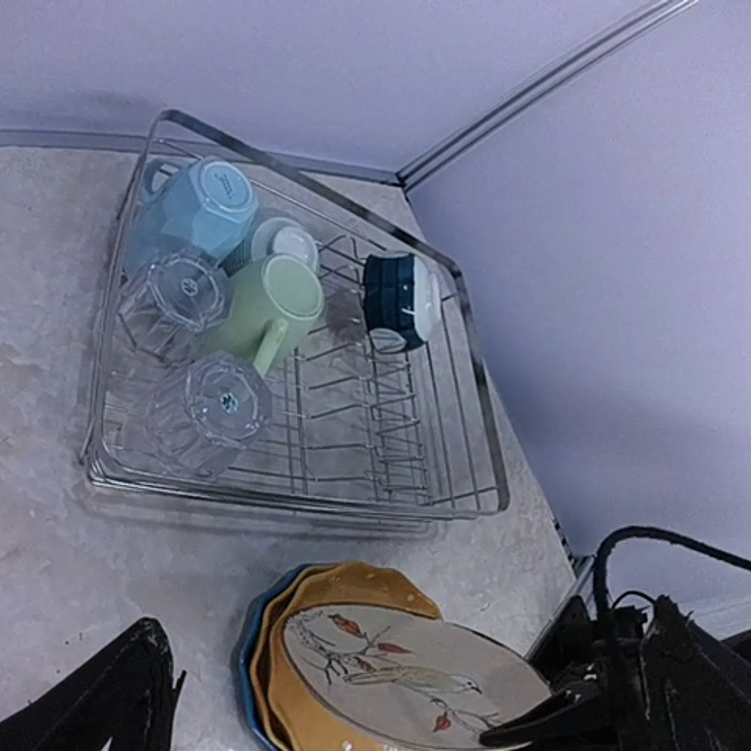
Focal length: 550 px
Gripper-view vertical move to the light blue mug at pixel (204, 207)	up
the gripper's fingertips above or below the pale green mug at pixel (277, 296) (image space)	below
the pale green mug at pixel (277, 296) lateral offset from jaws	left by 9 cm
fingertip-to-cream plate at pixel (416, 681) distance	28 cm
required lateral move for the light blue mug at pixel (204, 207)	left
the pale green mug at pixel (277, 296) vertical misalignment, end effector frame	down by 3 cm
